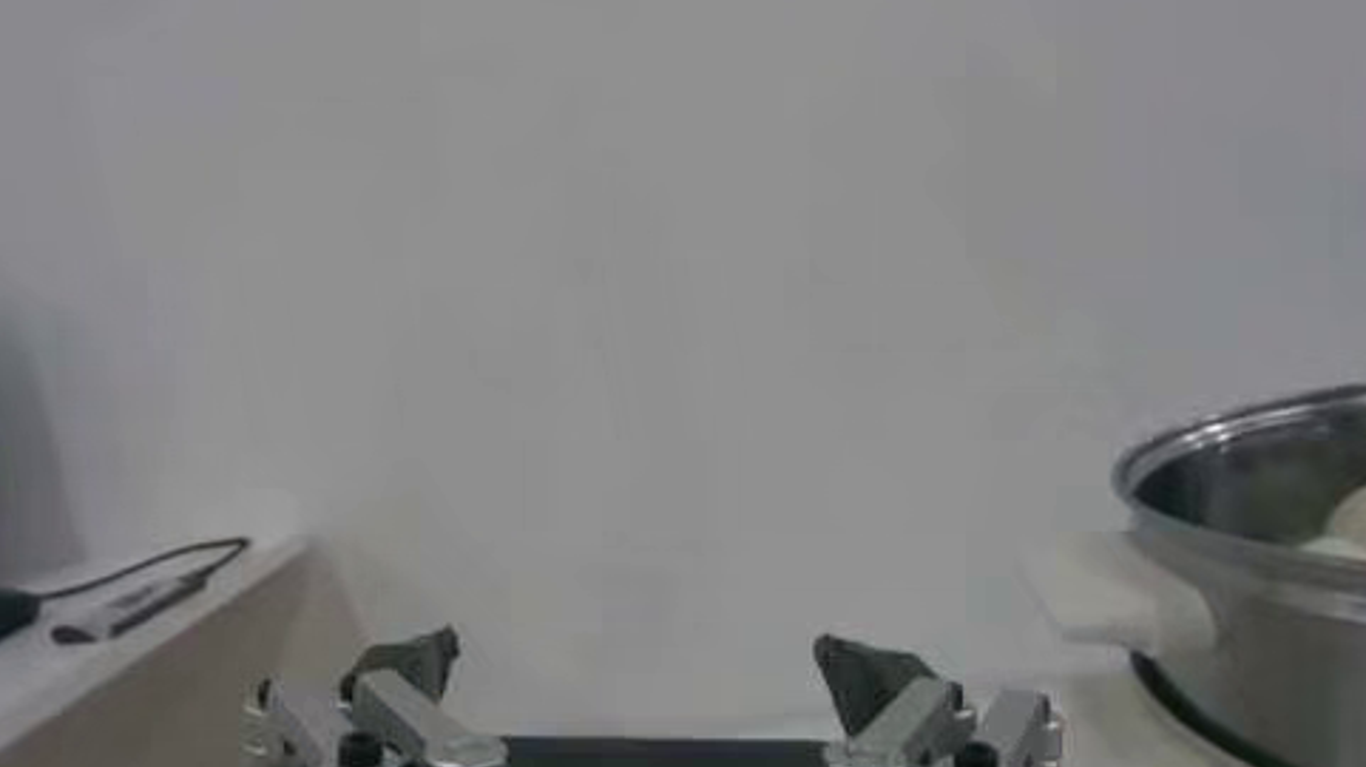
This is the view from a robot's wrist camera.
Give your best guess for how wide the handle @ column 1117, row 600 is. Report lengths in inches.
approximately 2.5 in
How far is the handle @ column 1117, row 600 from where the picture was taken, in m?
approximately 0.320 m
